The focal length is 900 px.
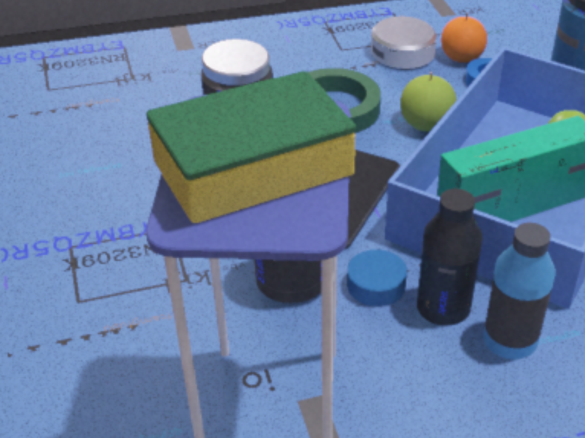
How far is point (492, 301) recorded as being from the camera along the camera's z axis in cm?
76.9

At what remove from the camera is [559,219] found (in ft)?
3.049

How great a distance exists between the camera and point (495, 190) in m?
0.884

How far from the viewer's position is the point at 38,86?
3.744 feet

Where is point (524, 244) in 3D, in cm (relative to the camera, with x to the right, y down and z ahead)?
(18.9, 2.1, 71.6)

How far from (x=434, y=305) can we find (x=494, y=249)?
87 mm

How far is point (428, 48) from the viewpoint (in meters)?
1.148

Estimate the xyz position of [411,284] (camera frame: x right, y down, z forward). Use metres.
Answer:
(0.116, 0.064, 0.866)

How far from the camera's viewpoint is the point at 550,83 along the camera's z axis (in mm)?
1044

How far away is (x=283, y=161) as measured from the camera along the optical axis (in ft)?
1.774

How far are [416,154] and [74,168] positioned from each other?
37.9cm

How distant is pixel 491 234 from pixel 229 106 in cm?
35.9

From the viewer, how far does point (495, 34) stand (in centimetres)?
123.0

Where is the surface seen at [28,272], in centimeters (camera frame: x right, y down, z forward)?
(-25.1, 5.2, 89.3)

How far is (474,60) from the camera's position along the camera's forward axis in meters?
1.142
